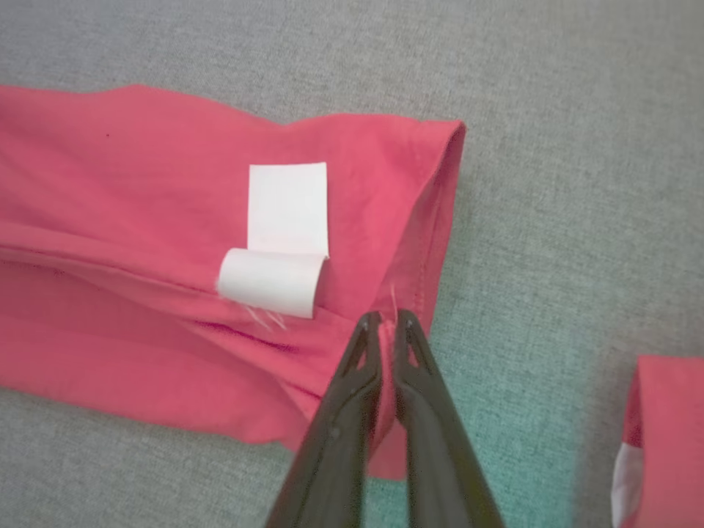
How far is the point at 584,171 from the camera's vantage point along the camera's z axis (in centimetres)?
14.1

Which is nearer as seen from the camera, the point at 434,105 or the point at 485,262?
the point at 485,262

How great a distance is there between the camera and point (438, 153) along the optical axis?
0.121 metres

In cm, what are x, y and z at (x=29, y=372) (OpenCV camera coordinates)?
(-11.8, 4.0, 13.5)

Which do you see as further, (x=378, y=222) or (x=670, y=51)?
(x=670, y=51)

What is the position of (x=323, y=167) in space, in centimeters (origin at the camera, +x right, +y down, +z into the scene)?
(-0.9, -3.2, 12.3)

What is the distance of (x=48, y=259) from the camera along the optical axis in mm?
128

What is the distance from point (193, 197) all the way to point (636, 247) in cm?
16.4

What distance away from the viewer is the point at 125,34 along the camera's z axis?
0.195 meters

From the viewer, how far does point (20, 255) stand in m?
0.131

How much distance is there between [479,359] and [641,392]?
4.8 cm

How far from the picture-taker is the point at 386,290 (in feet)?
0.353

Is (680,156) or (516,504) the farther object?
(680,156)

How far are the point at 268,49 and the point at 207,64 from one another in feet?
0.097

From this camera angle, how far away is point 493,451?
11.3cm

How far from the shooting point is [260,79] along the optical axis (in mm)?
172

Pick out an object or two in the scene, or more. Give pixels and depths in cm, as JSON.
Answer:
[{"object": "garment", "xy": [96, 183], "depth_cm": 14.2}]

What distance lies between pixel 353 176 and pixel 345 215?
0.016m
